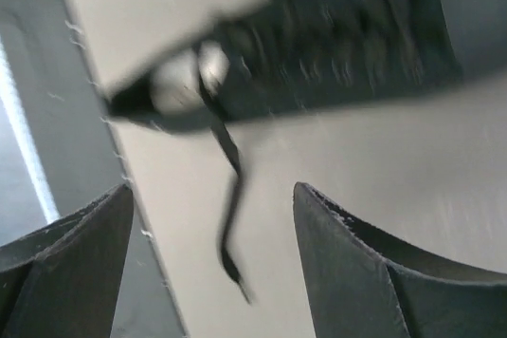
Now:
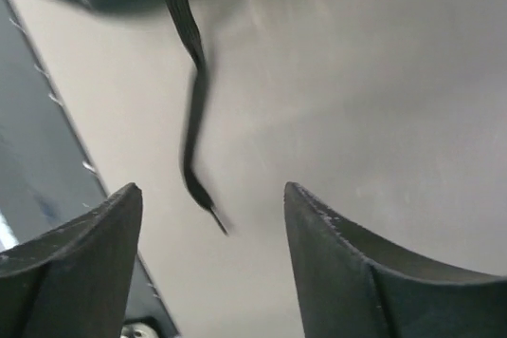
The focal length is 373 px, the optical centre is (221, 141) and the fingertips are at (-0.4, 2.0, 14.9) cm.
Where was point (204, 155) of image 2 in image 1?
[237, 239]
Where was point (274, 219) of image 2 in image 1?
[289, 298]
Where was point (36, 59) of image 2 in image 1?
[115, 147]
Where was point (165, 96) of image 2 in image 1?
[210, 189]
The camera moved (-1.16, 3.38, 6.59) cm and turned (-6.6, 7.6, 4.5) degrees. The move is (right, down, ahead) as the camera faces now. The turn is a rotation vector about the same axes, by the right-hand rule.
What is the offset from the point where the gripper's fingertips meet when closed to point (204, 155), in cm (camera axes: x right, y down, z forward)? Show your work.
Match in image 1: (237, 239)
Lens distortion: small
With the camera's turn undone = (237, 239) rotated by (6.6, -7.6, -4.5) degrees = (193, 195)
Disparity in y = 195 - 155 = 40 px
Pixels from centre = 195 - 141 = 54 px
Depth = (focal length × move down - pixels from centre × move ahead) / disparity = (373 × 3.38 - 54 × 6.59) / 40 = (1260.74 - 355.86) / 40 = 904.88 / 40 = 22.6 cm
Right of the camera = (x - centre x) × depth / focal length = (204 - 221) × 22.6 / 373 = -1.0 cm
Down from the camera = (y - centre y) × depth / focal length = (155 - 141) × 22.6 / 373 = 0.8 cm
Offset = (right, down, depth) - fingertips = (-1.0, 0.8, 22.6) - (-0.4, 2.0, 14.9) = (-0.6, -1.2, 7.7) cm
If I closed now, would that point be between the fingertips? no
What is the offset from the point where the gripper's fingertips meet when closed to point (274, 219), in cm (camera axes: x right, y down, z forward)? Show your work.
Match in image 1: (289, 298)
Lens distortion: small
With the camera's turn undone = (289, 298) rotated by (6.6, -7.6, -4.5) degrees = (247, 244)
Disparity in x = 247 - 274 = -27 px
Pixels from centre = 247 - 221 = 26 px
Depth = (focal length × move right - pixels from centre × move ahead) / disparity = (373 × (-1.16) - 26 × 6.59) / (-27) = (-432.68 - 171.34) / (-27) = -604.02 / (-27) = 22.4 cm
Right of the camera = (x - centre x) × depth / focal length = (274 - 221) × 22.4 / 373 = 3.2 cm
Down from the camera = (y - centre y) × depth / focal length = (219 - 141) × 22.4 / 373 = 4.7 cm
Offset = (right, down, depth) - fingertips = (3.2, 4.7, 22.4) - (-0.4, 2.0, 14.9) = (3.6, 2.7, 7.5) cm
If I closed now, would that point be between the fingertips? no
